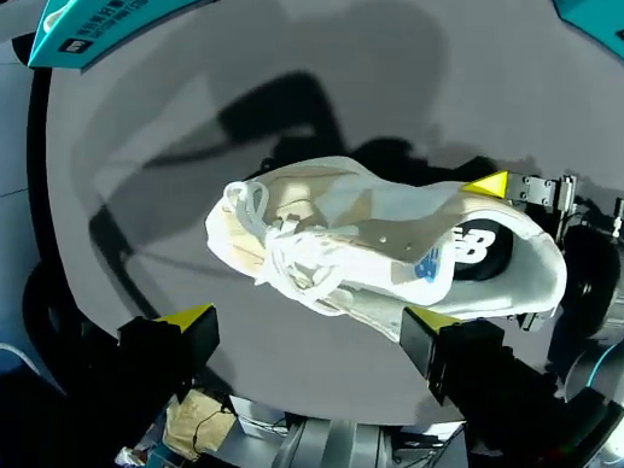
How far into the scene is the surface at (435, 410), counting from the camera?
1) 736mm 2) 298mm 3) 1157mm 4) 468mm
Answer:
2
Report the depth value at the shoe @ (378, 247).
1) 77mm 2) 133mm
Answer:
2
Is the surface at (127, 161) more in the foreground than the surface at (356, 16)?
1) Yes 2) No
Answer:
2
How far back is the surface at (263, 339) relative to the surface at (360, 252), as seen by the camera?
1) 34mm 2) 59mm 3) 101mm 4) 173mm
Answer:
4
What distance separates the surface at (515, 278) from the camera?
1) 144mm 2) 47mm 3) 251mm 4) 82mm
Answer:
1
